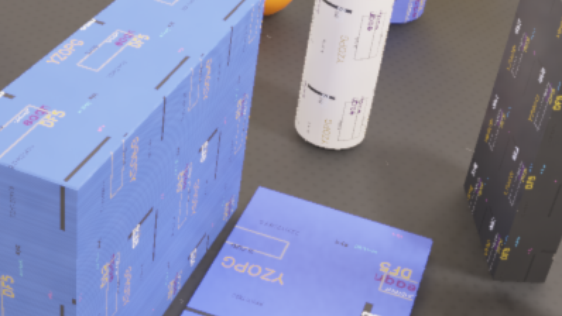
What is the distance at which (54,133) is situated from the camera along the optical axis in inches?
16.64

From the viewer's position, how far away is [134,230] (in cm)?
47.5

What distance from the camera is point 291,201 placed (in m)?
0.645

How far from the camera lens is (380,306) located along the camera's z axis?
1.887 ft

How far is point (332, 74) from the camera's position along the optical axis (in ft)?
2.207
